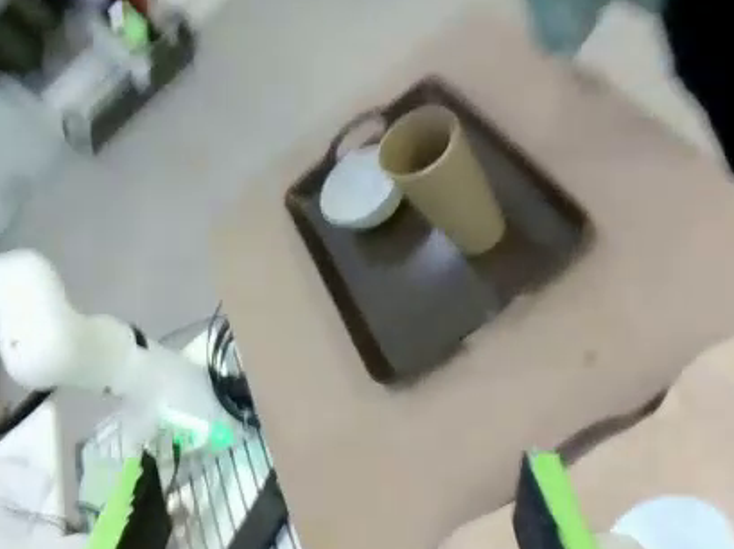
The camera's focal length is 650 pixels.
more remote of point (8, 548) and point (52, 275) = point (8, 548)
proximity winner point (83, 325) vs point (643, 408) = point (643, 408)
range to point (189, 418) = 96.0 cm
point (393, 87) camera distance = 96.5 cm
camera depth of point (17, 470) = 110.1 cm
